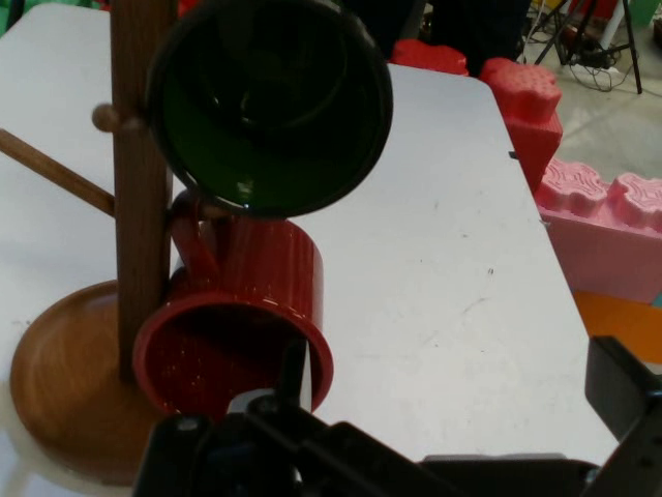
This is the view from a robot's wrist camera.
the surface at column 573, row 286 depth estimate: 1.184 metres.
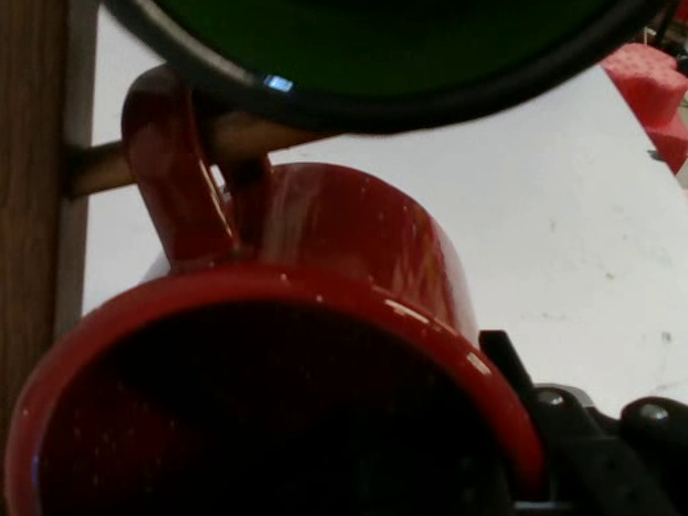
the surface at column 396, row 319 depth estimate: 0.119 metres.
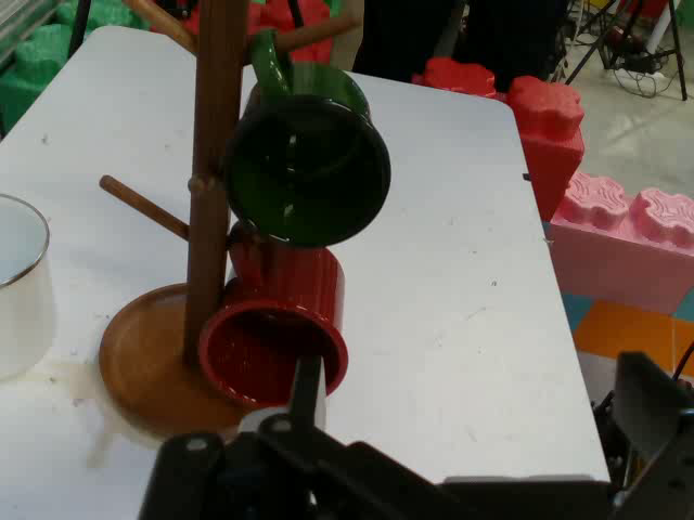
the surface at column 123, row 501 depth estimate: 0.431 metres.
